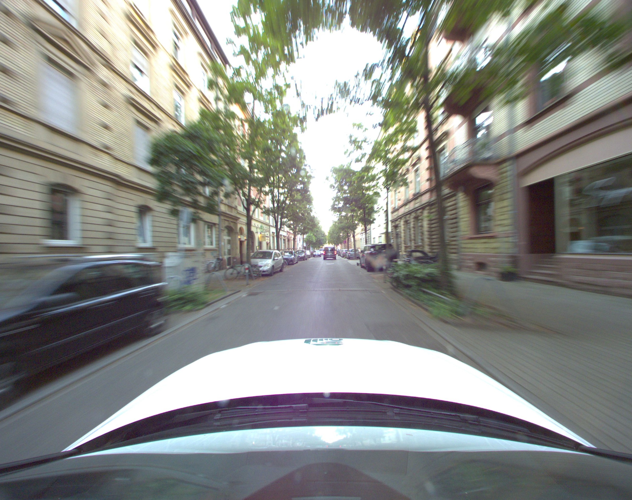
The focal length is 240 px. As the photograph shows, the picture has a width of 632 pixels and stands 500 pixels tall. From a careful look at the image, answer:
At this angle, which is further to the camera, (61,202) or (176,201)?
(61,202)

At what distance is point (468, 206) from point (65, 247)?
15.7m

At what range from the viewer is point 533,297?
610cm

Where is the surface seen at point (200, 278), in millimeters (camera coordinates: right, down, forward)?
(-4719, 1141, 9272)

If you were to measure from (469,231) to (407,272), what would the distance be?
19.8ft

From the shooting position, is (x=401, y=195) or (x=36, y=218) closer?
(x=36, y=218)

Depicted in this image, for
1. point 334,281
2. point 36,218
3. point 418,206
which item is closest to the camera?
point 36,218

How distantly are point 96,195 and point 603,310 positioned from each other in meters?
14.2

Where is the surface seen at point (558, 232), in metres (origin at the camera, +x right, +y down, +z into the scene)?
(8.76, -0.60, 8.70)

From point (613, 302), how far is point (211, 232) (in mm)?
18991

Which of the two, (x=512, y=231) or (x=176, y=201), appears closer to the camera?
(x=176, y=201)

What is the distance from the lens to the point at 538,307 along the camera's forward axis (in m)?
5.29

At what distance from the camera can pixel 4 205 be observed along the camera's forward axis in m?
5.90

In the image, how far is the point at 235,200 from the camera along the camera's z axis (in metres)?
20.6

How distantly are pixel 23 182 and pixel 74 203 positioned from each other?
1523mm

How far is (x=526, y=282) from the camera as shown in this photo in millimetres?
7986

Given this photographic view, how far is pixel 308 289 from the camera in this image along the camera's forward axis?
9504 millimetres

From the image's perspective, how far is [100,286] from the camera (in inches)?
153

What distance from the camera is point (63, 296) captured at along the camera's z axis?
3070mm

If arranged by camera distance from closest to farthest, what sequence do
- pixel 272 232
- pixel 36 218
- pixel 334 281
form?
1. pixel 36 218
2. pixel 334 281
3. pixel 272 232

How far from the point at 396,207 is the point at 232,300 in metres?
20.3

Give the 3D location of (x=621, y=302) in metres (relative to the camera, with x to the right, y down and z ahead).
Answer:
(6.45, 1.15, 5.06)

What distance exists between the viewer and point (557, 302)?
18.1 feet
